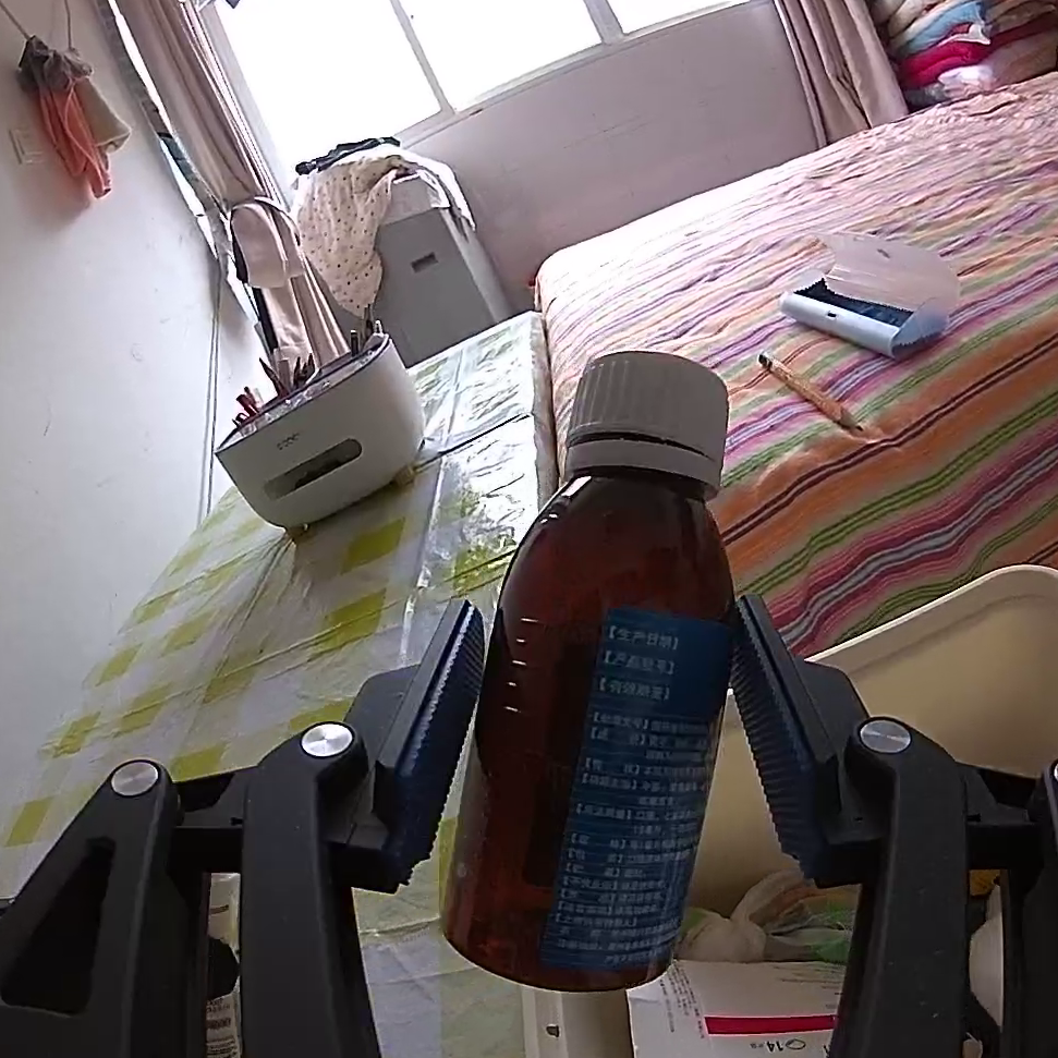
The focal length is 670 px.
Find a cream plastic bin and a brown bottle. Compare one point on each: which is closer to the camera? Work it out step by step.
Cream plastic bin: at (1018, 672), depth ~ 21.8 cm
Brown bottle: at (594, 741), depth ~ 9.3 cm
Depths: 9.3 < 21.8
Closer: brown bottle
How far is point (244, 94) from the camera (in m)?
2.260
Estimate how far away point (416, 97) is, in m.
2.498
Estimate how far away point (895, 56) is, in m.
2.301
